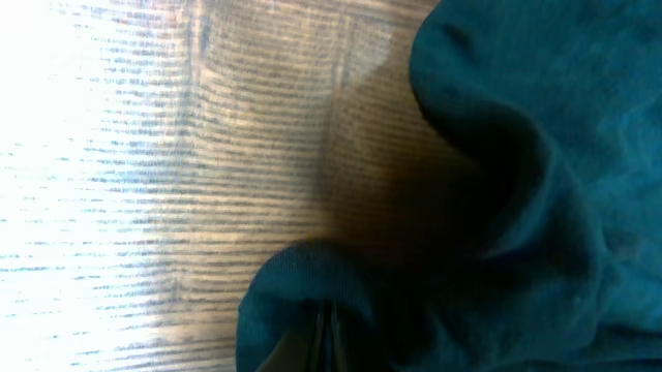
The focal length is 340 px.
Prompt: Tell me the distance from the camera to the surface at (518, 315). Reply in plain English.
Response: The surface at (518, 315) lies at roughly 114 millimetres from the camera.

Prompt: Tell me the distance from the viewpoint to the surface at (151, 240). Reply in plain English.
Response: The distance from the camera to the surface at (151, 240) comes out to 84 millimetres.

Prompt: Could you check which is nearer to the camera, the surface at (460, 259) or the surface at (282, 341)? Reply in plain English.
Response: Of the surface at (460, 259) and the surface at (282, 341), nearest the camera position is the surface at (282, 341).

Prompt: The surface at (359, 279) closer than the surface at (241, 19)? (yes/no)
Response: No.

